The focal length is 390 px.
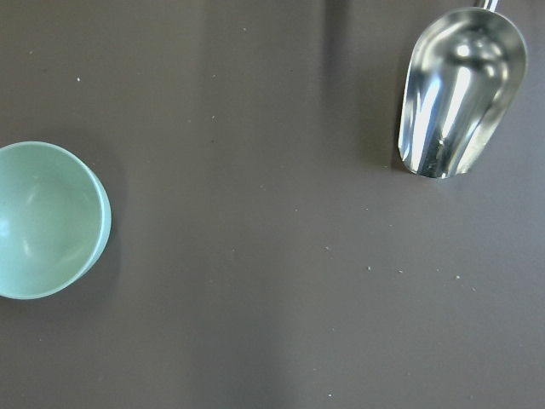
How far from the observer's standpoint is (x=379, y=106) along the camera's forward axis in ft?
1.252

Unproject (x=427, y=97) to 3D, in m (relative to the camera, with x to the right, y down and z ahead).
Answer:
(0.140, -0.096, 0.357)

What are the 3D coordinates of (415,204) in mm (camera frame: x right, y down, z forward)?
(134, 2, 372)

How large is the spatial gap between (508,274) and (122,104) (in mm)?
406

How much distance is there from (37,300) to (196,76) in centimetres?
27.2

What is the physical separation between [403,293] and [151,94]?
312mm

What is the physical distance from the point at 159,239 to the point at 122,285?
0.186 ft

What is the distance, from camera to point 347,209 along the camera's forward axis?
1.230ft

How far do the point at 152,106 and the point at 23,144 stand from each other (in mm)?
120

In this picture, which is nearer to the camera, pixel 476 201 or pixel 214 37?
pixel 476 201

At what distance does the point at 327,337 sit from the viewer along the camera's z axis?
1.202 feet

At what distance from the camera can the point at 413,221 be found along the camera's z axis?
0.371m

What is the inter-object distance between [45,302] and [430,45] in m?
0.438

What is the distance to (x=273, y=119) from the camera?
1.268 ft

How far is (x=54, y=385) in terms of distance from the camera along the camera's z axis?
0.378 metres

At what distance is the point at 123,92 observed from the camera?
0.398 m

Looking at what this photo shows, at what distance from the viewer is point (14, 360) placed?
382 millimetres

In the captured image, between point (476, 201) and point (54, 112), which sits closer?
point (476, 201)

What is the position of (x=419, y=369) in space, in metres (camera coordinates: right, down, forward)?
(0.133, 0.152, 0.359)

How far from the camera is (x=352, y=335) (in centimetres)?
36.5
